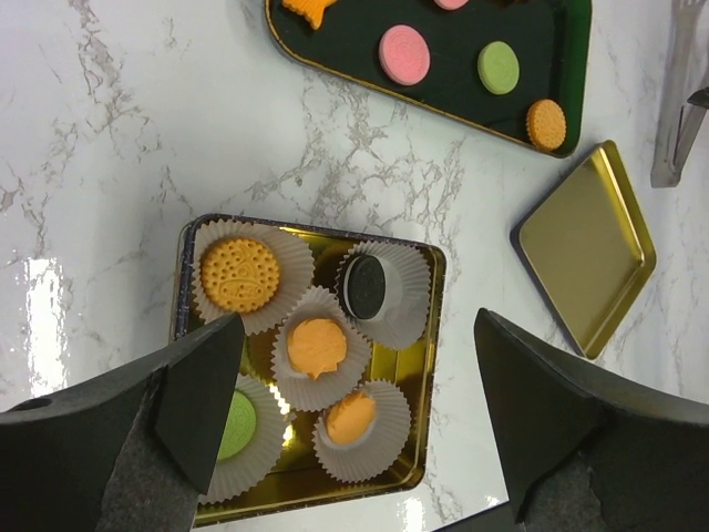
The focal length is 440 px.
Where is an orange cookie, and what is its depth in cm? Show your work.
Position in the image: (239, 268)
Edges: (202, 275), (279, 275)
Apparent size = 279 - 202 = 77 px
Actual size ≈ 4.8 cm
Distance = focal length * actual size / apparent size = 440 * 4.8 / 77 = 27.4 cm
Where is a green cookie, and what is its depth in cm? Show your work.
Position in the image: (239, 429)
Edges: (233, 455), (247, 398)
Apparent size = sqrt((247 - 233)^2 + (455 - 398)^2) = 59 px
Actual size ≈ 3.7 cm
Distance = focal length * actual size / apparent size = 440 * 3.7 / 59 = 27.6 cm
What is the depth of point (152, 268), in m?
0.265
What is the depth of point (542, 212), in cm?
42.8
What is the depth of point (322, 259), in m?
0.291
